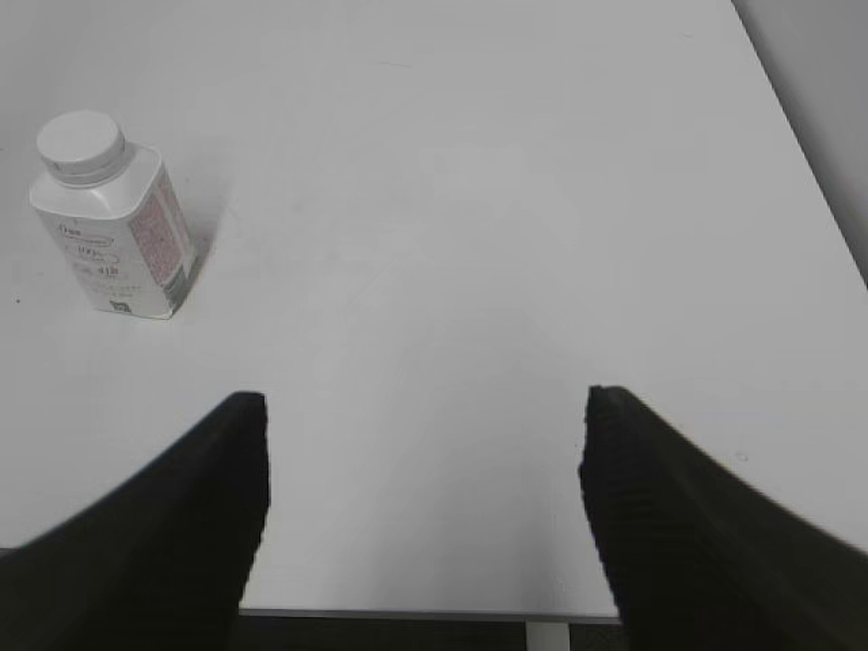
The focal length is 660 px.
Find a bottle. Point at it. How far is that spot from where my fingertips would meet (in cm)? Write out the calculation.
Where the fingertips would meet: at (430, 440), depth ≈ 12.1 cm
Bottle: at (120, 244), depth ≈ 36.1 cm
Ahead = object depth - fingertip depth = 36.1 - 12.1 = 24.0 cm
Right of the fingertips ≈ -17.0 cm
Down from the fingertips ≈ -5.6 cm
Distance = sqrt(ahead^2 + right^2 + down^2) = sqrt(24.0^2 + (-17.0)^2 + (-5.6)^2) = 29.9 cm
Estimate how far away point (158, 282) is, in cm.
39.1
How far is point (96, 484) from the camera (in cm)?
35.3
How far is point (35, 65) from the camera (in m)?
0.548
